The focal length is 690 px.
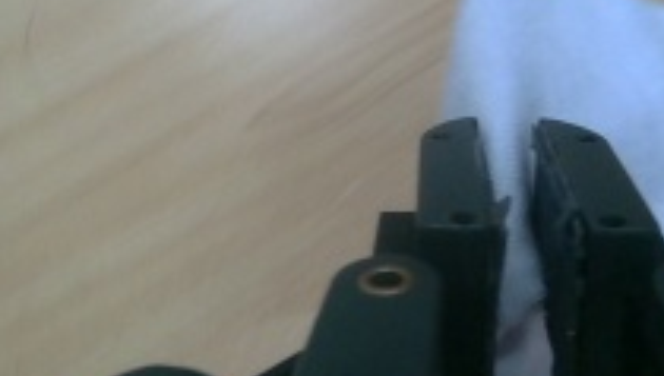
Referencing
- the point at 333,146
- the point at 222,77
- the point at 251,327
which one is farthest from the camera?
the point at 222,77

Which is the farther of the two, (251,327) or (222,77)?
(222,77)

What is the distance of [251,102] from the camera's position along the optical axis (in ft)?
0.704

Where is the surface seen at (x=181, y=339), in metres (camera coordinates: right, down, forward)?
(-0.036, 0.038, 0.182)

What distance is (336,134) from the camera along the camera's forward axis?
20.2 centimetres

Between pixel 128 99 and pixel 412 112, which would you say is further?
pixel 128 99

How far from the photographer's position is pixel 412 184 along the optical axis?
0.618 feet

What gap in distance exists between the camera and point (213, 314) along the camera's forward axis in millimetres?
183

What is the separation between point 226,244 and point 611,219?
12.6cm

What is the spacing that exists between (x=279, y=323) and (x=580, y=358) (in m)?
0.105

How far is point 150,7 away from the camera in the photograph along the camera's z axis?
24.2 centimetres

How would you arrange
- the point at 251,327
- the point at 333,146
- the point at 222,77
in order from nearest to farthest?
the point at 251,327 < the point at 333,146 < the point at 222,77

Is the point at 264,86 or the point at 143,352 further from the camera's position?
the point at 264,86

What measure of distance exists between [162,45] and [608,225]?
0.180 m

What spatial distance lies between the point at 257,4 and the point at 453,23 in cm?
6.5

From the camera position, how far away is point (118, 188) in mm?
209

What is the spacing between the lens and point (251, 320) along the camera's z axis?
0.590 feet

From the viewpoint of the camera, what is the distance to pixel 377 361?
0.216 ft

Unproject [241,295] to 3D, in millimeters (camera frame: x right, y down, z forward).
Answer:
(-22, 28, 184)

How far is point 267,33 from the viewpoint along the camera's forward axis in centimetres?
22.7

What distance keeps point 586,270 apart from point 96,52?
0.195 meters

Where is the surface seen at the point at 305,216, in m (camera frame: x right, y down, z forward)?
(-0.006, 0.008, 0.191)

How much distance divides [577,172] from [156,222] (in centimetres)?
13.3
